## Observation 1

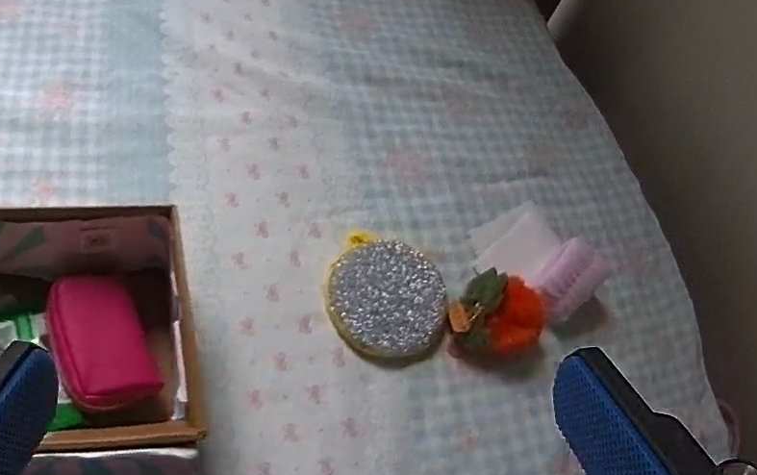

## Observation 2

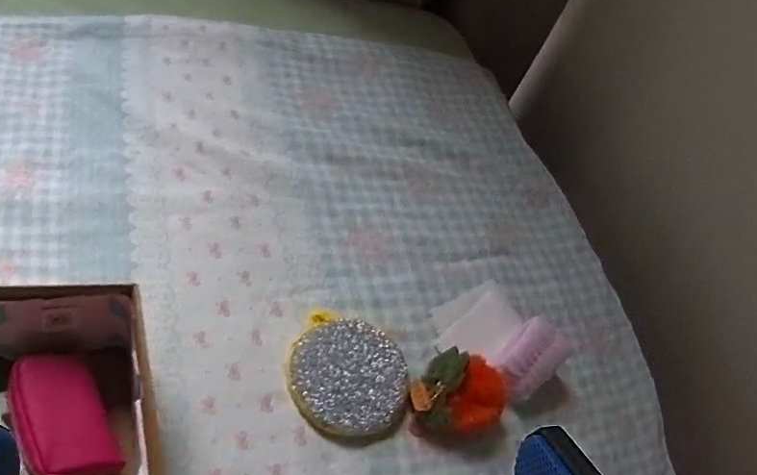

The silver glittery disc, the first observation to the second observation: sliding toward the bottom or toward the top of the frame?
toward the bottom
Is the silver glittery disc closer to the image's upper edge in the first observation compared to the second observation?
yes
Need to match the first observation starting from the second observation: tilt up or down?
down
